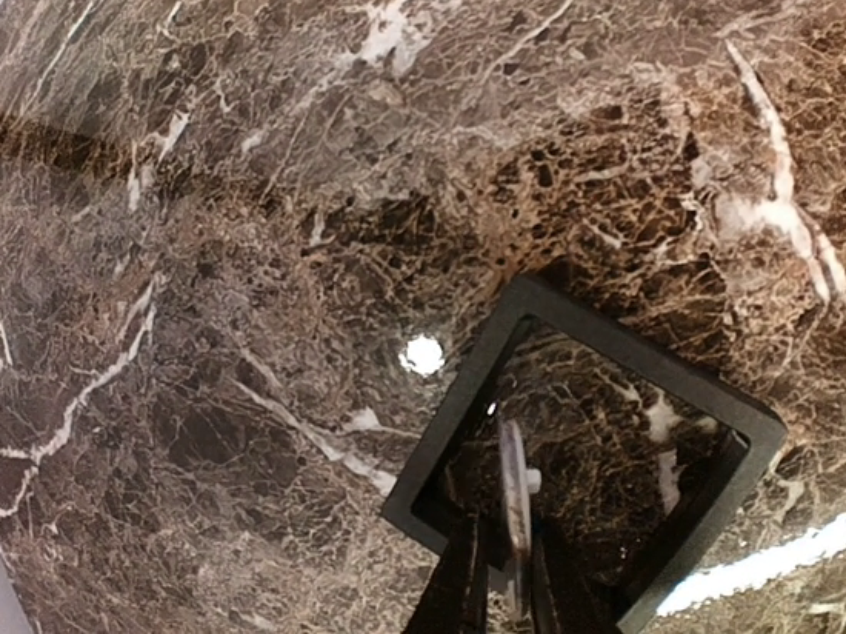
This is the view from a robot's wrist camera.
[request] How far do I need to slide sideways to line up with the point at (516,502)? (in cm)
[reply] right 0.3 cm
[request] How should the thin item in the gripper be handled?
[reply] Hold it gently but securely so it doesn't slip or get damaged.
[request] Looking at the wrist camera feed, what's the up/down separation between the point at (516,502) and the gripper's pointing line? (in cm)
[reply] up 1.3 cm
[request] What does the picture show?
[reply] A dark gripper holds a thin, pale object over a black square frame or tray on a glossy brown marbled surface.
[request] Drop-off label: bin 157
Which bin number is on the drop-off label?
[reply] Bin 157
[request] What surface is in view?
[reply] It is a shiny brown marbled surface with white veins.
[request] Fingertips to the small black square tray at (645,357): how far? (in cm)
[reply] ~4.7 cm
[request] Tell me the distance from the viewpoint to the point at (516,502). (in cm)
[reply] ~8.7 cm
